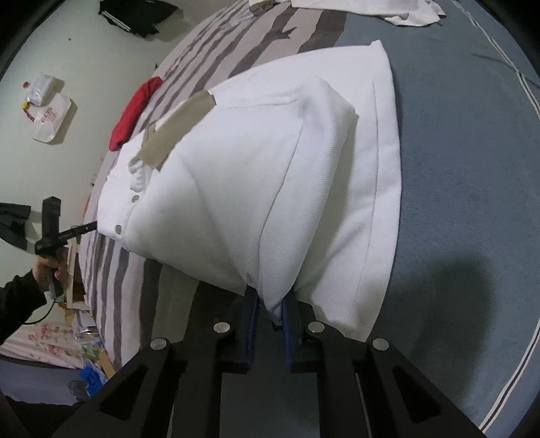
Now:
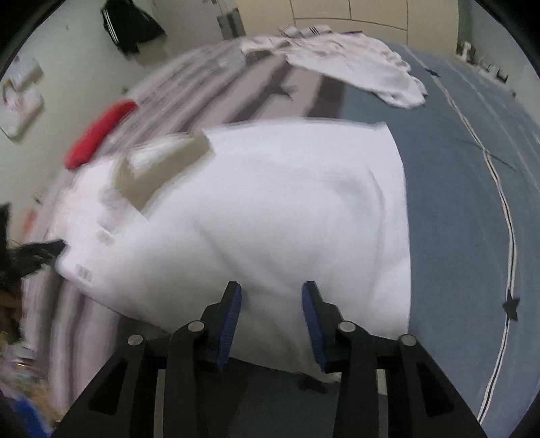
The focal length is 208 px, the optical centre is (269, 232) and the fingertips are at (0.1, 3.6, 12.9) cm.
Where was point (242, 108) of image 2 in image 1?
[246, 59]
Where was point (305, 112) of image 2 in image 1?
[301, 47]
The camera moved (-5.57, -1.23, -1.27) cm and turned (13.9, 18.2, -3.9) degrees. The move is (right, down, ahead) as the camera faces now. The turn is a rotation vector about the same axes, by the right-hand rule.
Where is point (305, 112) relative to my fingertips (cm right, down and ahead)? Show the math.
In image 1: (301, 47)
Lens distortion: too large to triangulate
Depth: about 22.4 cm
Right of the camera: about 4.4 cm
Down from the camera: about -15.0 cm
From the fingertips = (right, down, depth) - fingertips = (4.4, -15.0, 22.4) - (0.1, 3.6, 12.9) = (4.3, -18.6, 9.5) cm
Between the fingers? no
